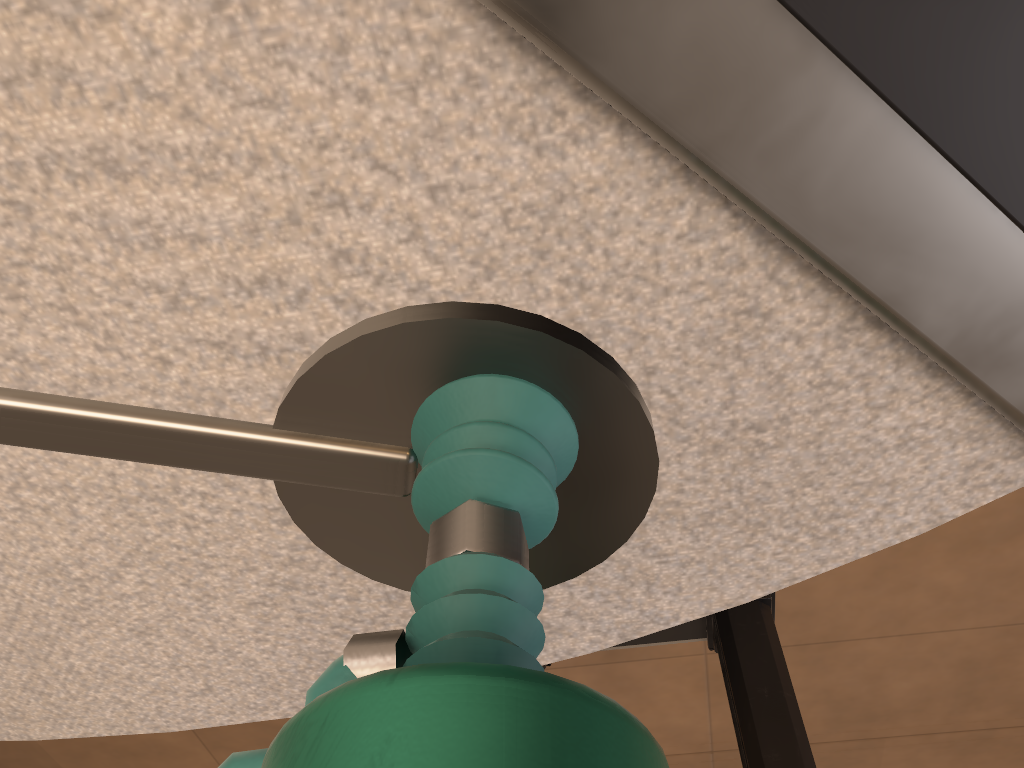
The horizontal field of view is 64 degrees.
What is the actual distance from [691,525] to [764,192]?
16.6cm

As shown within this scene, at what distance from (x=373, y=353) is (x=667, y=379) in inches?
8.67

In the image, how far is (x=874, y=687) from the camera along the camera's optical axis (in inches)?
70.45

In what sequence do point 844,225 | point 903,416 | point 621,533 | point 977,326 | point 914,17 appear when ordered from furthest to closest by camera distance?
point 903,416, point 977,326, point 844,225, point 914,17, point 621,533

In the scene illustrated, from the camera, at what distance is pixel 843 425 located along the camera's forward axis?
33.1cm

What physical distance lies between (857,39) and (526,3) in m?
0.09

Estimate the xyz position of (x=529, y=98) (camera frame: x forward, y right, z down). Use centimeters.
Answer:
(25.3, 0.5, -8.8)

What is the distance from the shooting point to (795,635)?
1.68m

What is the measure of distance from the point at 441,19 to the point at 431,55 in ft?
0.04

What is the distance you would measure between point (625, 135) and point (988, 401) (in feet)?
0.57

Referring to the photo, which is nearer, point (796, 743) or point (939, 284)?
point (939, 284)

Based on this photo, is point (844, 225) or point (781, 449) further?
point (781, 449)

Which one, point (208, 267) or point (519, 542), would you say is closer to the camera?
point (519, 542)

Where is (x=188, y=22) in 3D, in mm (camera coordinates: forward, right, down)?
(240, -95, -106)

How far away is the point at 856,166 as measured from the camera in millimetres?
250

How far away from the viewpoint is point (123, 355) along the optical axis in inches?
12.36

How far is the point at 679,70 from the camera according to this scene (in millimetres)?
233

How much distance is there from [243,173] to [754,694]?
1.02 m

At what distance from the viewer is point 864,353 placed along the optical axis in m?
0.31

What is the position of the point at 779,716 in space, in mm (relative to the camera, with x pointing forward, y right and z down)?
(1048, 343, 426)

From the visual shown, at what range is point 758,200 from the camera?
257 mm

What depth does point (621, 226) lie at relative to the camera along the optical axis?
0.28m

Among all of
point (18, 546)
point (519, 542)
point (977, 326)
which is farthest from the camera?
point (18, 546)
